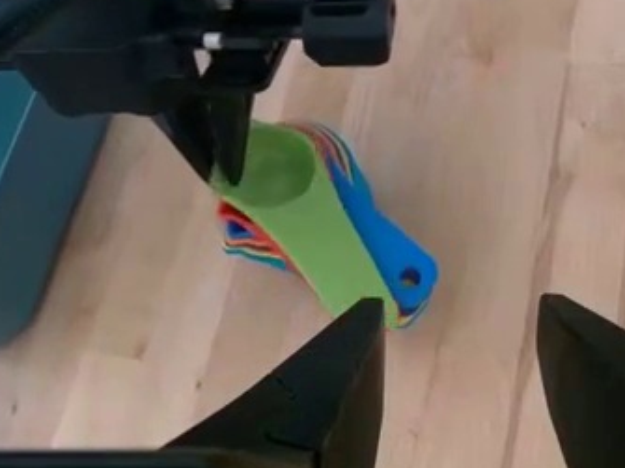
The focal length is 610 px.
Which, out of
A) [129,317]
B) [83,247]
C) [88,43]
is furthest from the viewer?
[83,247]

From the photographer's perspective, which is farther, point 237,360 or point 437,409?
point 237,360

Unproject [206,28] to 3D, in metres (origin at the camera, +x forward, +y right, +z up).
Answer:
(0.210, -0.035, 0.069)

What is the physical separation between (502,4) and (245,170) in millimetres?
209

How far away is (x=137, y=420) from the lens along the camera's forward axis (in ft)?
1.30

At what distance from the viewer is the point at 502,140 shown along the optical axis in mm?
355

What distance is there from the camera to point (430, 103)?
1.257ft

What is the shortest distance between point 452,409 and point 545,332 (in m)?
0.24

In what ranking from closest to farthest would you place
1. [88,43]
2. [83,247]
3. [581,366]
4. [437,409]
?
[581,366], [88,43], [437,409], [83,247]

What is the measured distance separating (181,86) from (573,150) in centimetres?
23.4

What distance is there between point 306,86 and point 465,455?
26.2 cm

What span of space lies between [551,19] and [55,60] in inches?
11.75

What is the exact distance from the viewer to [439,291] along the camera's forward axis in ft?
1.12

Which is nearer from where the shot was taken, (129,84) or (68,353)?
(129,84)

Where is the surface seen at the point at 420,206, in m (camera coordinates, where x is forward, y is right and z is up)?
(0.364, 0.067, 0.017)

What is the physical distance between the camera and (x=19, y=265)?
0.43m

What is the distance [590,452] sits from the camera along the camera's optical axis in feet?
0.26

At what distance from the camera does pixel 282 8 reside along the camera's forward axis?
0.24 m

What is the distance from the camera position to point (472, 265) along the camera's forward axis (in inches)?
13.36

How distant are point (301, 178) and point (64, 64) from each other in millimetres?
140

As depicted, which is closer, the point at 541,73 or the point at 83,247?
the point at 541,73

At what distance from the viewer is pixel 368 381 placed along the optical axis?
0.08 metres

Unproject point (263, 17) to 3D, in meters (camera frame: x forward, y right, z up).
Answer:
(0.248, -0.019, 0.087)
